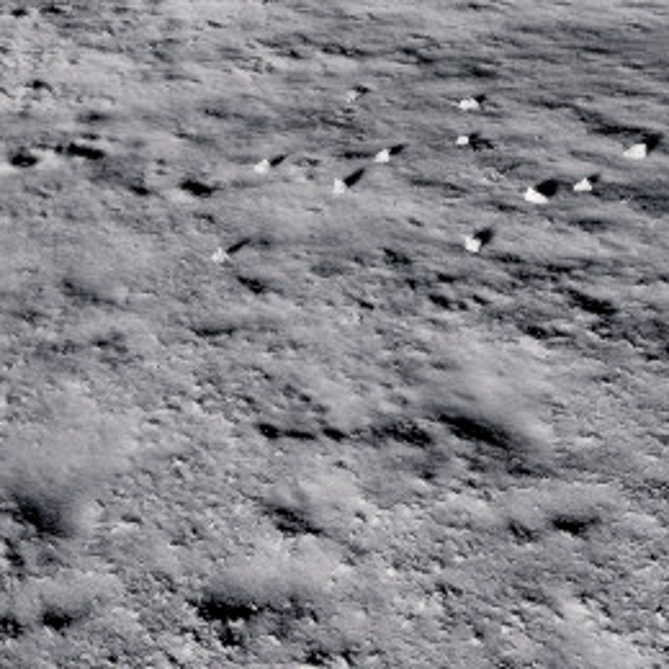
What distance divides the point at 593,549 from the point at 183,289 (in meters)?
6.22

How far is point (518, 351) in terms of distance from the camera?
8.49 meters

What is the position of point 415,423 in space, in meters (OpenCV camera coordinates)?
(0.76, 0.88, 7.72)

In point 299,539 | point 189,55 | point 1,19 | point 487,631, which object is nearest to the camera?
point 487,631

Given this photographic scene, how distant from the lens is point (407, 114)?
14572 millimetres

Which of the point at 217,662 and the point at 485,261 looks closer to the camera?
the point at 217,662

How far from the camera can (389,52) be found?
17.5 meters

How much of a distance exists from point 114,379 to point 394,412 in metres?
3.20

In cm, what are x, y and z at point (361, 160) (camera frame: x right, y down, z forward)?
(40, -253, 1320)

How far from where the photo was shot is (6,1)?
2599 centimetres

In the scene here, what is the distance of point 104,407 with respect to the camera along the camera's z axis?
28.2ft

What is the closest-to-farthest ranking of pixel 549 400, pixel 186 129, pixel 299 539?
pixel 299 539, pixel 549 400, pixel 186 129

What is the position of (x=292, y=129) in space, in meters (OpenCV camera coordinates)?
(-0.73, -3.32, 14.66)

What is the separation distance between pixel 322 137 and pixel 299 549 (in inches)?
357

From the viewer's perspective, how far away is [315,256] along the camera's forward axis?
10795mm

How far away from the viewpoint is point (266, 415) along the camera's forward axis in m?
8.12

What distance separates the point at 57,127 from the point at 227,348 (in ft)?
29.8

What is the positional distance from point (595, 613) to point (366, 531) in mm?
1904

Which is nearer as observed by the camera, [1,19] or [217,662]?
[217,662]

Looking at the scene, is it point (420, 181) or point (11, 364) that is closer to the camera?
point (11, 364)

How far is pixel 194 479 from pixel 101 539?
39.0 inches

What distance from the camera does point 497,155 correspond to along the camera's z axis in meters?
12.7

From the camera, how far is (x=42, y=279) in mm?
11270
